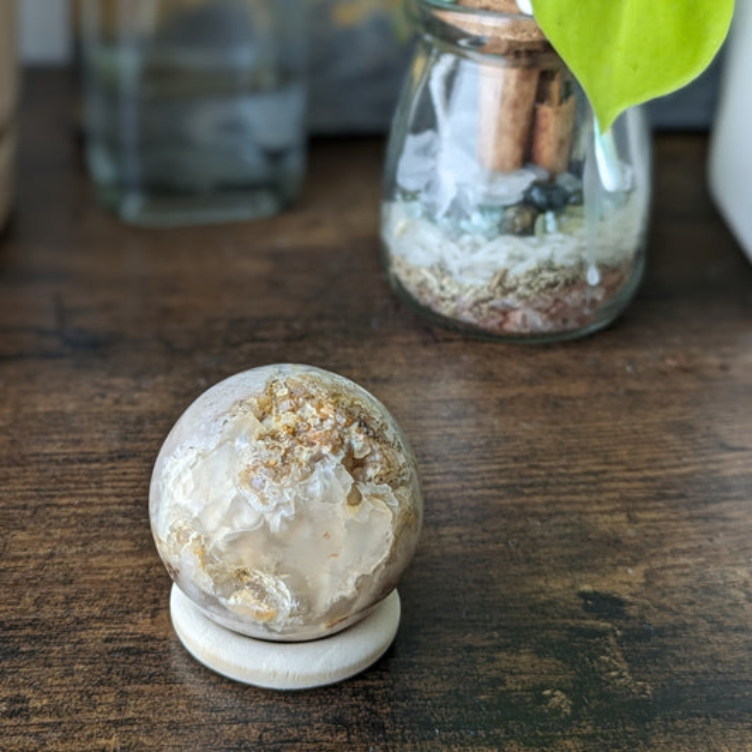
Tell me the width of the flower agate sphere seen at x=285, y=504 in the real world. (in centimeters) Answer in JSON.
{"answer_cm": 5.4}
What's the as-the-crow-flies distance from the white wooden sphere stand seen at x=285, y=655 to the flower agate sphere seen at x=285, y=504 in centimeters? Answer in JSON.
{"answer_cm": 3.6}
